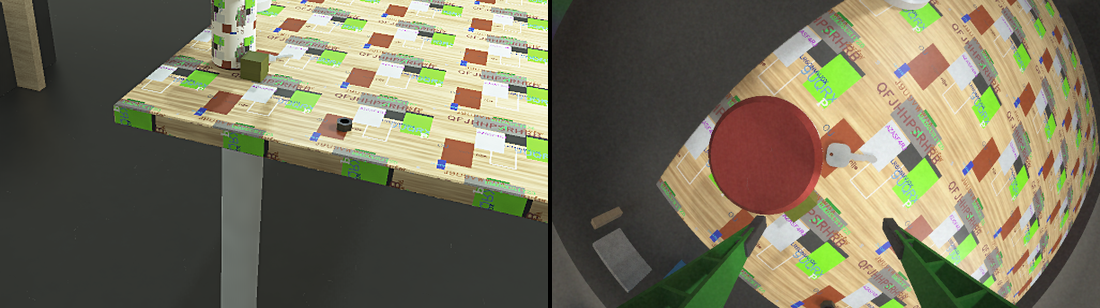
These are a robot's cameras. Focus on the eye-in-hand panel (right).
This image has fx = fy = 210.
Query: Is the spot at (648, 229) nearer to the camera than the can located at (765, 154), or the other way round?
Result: The can located at (765, 154).
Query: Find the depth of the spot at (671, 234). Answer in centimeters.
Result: 113.7 cm.
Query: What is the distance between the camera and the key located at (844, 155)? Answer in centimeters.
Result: 22.5 cm.
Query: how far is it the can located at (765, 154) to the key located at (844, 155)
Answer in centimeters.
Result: 13.2 cm.
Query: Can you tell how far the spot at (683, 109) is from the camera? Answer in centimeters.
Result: 104.7 cm.
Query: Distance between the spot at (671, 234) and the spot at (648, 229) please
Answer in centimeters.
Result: 26.0 cm.
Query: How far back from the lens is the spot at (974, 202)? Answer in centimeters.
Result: 24.3 cm.
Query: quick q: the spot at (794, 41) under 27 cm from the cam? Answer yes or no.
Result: Yes.
